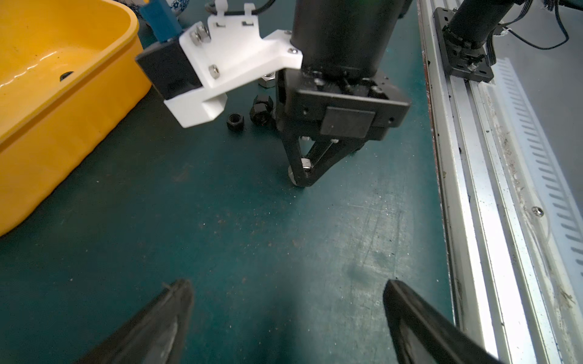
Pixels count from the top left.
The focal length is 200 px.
- Pixel (390, 242) is how far from pixel (398, 120) (inches)? Round it. Reply in plain English.
- The vector from pixel (398, 120) to pixel (390, 242) has a length of 5 inches.
- Any idea how far pixel (273, 239) is from pixel (310, 18) (inches)? Round it. Reply in plain English.
- As the crow flies, pixel (273, 239) to pixel (310, 18) is 6 inches.
- Quick one: pixel (214, 174) nearer the lens than pixel (398, 120)?
- no
- what depth is pixel (190, 43) at
In inches, please. Round it. Reply in plain English.
- Along the camera's viewing axis, pixel (190, 43) is 4 inches out.
